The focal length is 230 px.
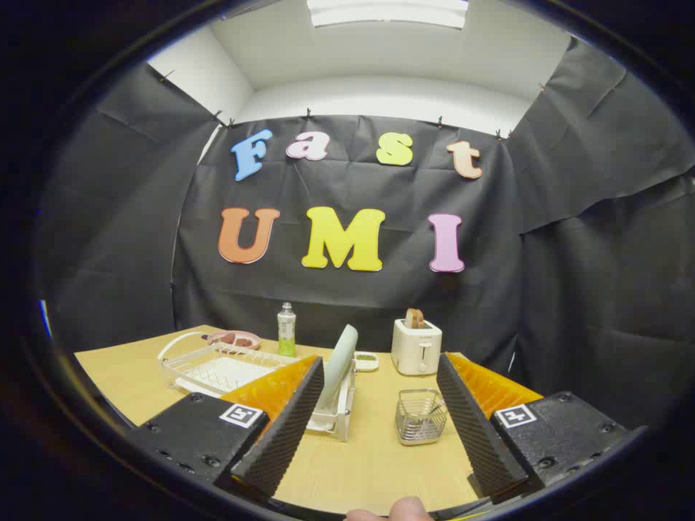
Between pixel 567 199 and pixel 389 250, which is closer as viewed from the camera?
pixel 567 199

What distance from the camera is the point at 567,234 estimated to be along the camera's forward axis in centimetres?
55.6

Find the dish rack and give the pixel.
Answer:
(338, 415)

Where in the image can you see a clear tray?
[220,369]

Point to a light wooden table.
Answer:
(364, 463)

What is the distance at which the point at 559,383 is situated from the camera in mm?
432

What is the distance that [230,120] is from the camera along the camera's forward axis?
1.126m

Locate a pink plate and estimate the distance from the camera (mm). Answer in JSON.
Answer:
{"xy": [234, 339], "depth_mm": 807}

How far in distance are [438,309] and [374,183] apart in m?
0.725

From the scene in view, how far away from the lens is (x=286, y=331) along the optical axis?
2.352 ft

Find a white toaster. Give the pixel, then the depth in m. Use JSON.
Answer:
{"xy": [417, 348], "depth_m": 0.594}

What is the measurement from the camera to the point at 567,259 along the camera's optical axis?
0.554 meters

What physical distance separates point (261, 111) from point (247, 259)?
1210 millimetres

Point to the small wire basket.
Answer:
[420,415]

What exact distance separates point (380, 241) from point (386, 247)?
3.9cm

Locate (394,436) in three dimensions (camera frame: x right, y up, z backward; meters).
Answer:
(0.062, -0.352, -0.284)

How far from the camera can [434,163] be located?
1035 mm

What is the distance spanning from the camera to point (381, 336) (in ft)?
3.052

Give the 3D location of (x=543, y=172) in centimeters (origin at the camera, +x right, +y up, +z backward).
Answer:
(83.0, 46.5, -67.4)

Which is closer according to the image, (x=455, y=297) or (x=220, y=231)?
(x=455, y=297)

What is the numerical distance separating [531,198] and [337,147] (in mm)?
1018

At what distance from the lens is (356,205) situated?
1041mm
